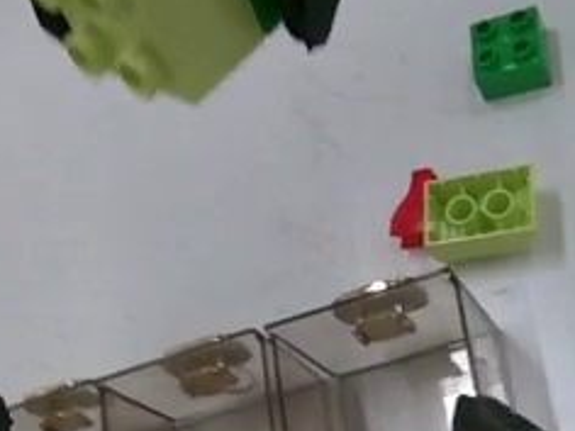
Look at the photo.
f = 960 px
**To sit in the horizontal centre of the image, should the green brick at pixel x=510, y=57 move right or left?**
left

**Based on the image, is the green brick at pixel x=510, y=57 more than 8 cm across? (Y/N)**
N

